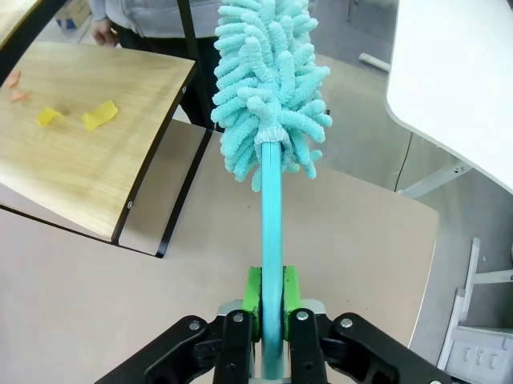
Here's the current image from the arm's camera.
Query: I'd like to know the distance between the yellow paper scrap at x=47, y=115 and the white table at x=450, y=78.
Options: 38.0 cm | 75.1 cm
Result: 75.1 cm
